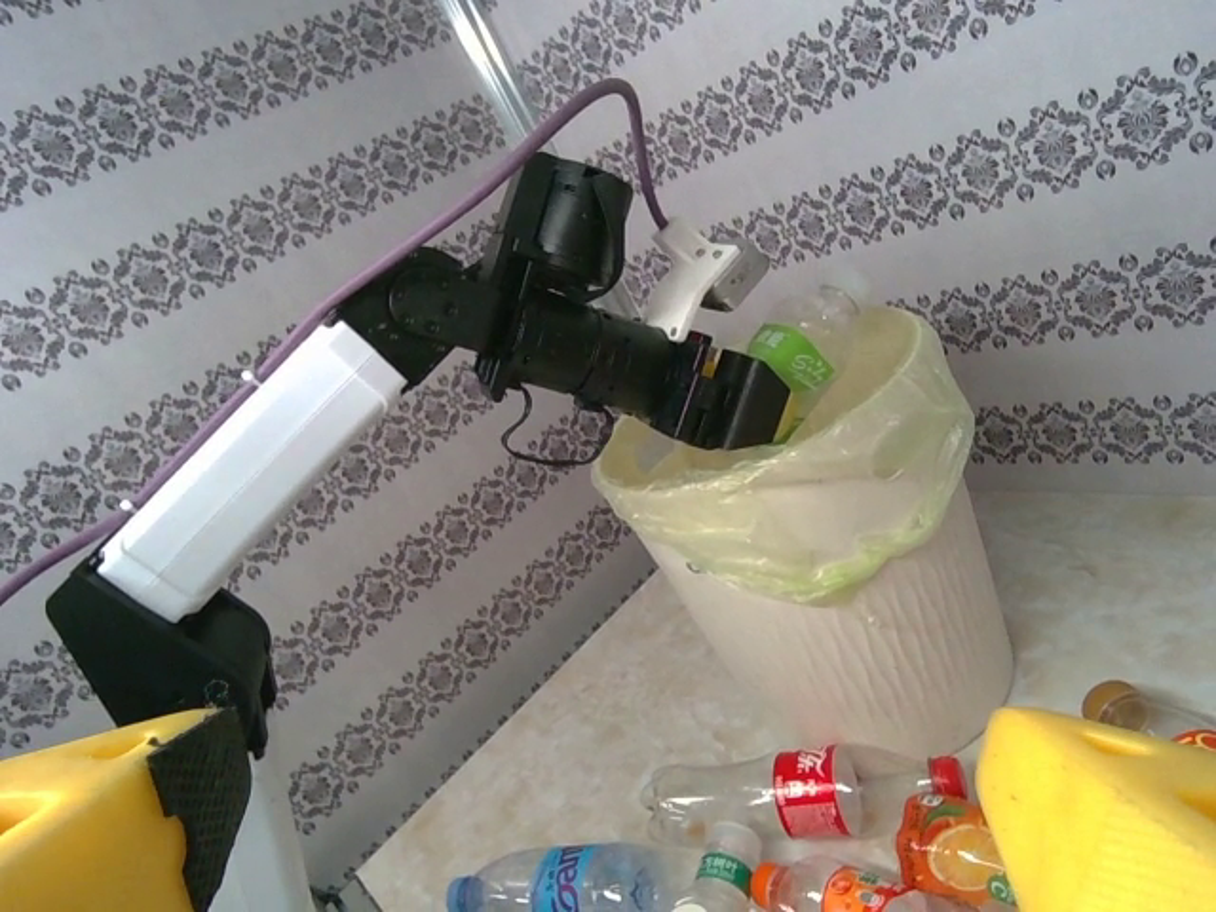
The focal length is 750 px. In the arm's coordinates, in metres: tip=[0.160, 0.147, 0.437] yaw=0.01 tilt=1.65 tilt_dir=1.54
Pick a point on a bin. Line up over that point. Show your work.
Bin: at (855, 627)
Going straight down, the gripper lands: below the image
Offset right in the image ≈ 0.050 m
Offset up in the image ≈ 0.352 m
Image right, in the arm's axes = (cos(yaw), sin(yaw)) = (cos(0.01), sin(0.01)) = (1.000, 0.010)
Image up, in the arm's axes = (-sin(yaw), cos(yaw)) = (-0.010, 1.000)
Move = offset right * image right + offset up * image up = 0.050 * (1.000, 0.010) + 0.352 * (-0.010, 1.000) = (0.046, 0.352) m
Goal = tip + move = (0.160, 0.147) + (0.046, 0.352) = (0.206, 0.499) m
Distance to move = sqrt(0.046^2 + 0.352^2) = 0.355 m
Lined up before the move (within 0.02 m)? 0.355 >= 0.02, so no
